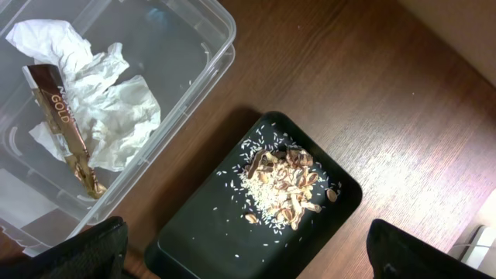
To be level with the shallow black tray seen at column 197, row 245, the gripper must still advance 0.198 m.
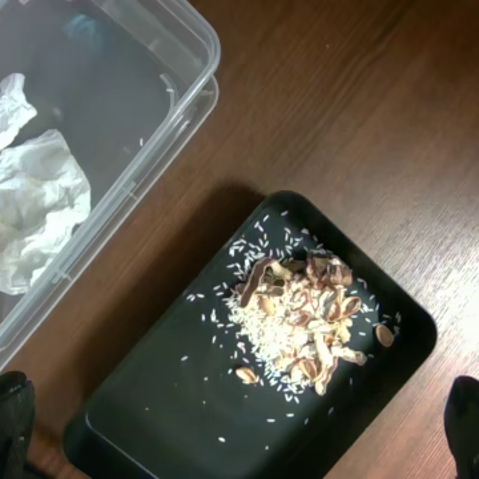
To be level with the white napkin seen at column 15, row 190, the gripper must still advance 0.237 m.
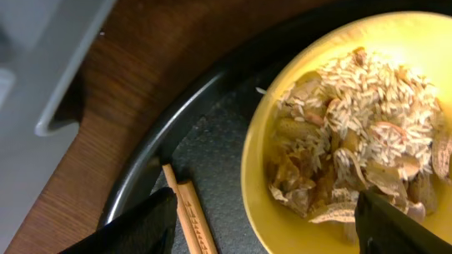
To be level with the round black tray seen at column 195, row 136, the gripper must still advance 0.053 m.
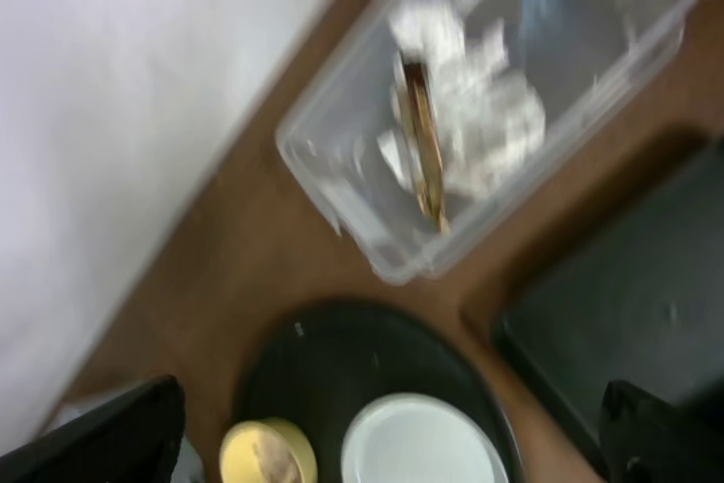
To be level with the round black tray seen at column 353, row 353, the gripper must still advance 0.329 m.
